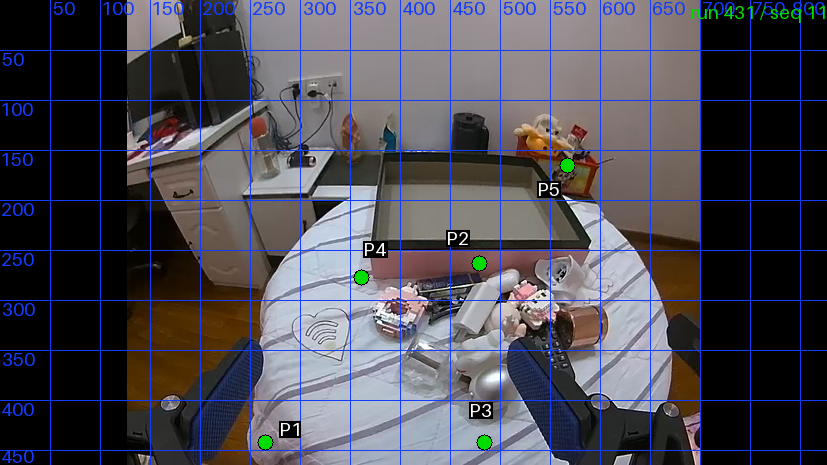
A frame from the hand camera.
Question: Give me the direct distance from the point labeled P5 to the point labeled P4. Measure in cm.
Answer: The segment joining the point labeled P5 and the point labeled P4 has a length of 103.1 cm.

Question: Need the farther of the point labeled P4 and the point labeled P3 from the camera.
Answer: Of the pair the point labeled P4 and the point labeled P3, the one farther out is the point labeled P4.

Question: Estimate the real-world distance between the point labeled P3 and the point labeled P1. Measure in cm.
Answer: Straight-line distance, the point labeled P3 to the point labeled P1: 21.8 cm.

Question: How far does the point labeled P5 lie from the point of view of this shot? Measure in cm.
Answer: The depth of the point labeled P5 is 105.1 cm.

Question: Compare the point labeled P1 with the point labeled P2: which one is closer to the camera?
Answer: In this photo, of the point labeled P1 and the point labeled P2, the one closer to the camera is the point labeled P1.

